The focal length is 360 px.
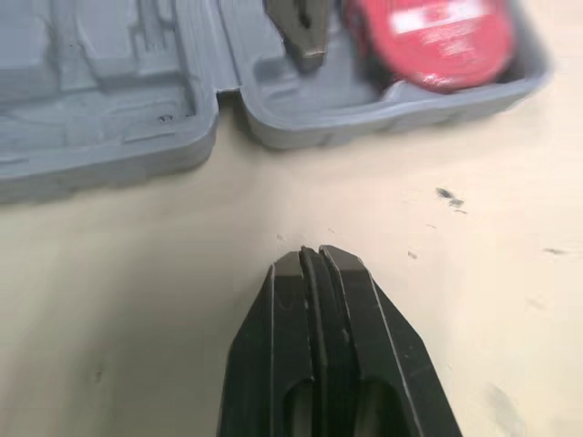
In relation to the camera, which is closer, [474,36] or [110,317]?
[110,317]

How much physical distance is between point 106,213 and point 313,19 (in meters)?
0.102

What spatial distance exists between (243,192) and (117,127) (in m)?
0.048

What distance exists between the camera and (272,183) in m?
0.129

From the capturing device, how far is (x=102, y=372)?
4.04 inches

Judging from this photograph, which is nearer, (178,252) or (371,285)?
(371,285)

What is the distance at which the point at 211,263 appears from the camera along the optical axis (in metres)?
0.116

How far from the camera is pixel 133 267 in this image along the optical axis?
0.113 m

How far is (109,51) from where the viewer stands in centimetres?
12.4

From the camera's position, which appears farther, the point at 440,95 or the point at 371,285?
the point at 440,95

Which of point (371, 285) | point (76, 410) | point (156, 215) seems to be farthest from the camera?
point (156, 215)

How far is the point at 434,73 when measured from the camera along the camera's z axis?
0.414 ft

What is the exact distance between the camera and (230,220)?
12.2 centimetres

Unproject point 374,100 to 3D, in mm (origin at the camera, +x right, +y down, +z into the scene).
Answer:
(30, -44, 135)

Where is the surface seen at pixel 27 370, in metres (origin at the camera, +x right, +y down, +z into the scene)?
(-0.076, 0.043, 0.101)

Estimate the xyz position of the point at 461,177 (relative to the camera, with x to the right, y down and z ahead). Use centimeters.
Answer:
(6.4, -1.5, 13.7)

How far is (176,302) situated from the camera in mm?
111

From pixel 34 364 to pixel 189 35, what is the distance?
0.375 ft

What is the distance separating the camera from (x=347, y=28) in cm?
14.5

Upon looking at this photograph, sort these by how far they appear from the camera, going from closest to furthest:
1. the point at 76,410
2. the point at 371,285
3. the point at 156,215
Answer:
1. the point at 371,285
2. the point at 76,410
3. the point at 156,215

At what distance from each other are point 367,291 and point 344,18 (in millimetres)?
121
